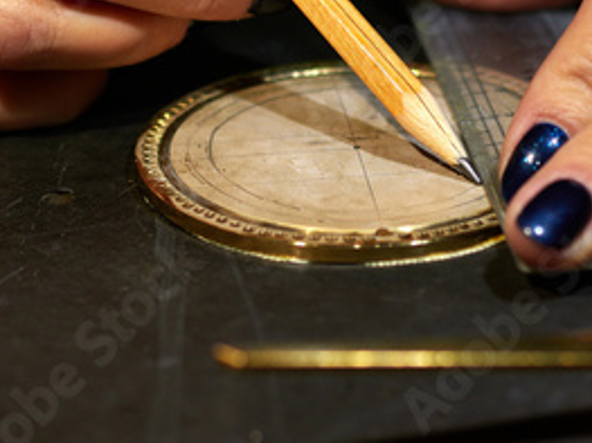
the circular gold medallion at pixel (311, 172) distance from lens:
31.0 centimetres
